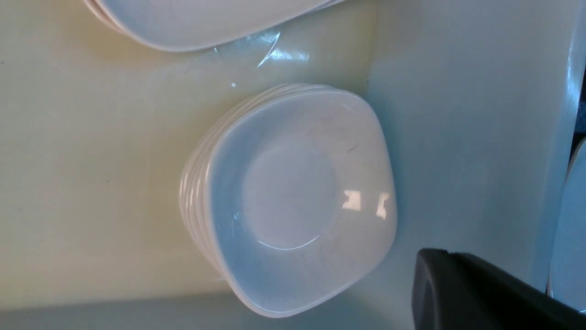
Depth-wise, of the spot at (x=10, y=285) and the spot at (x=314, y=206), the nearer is the spot at (x=10, y=285).
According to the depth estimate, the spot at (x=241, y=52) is 26.4 cm from the camera.
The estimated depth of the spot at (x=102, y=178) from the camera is 23.9 cm.
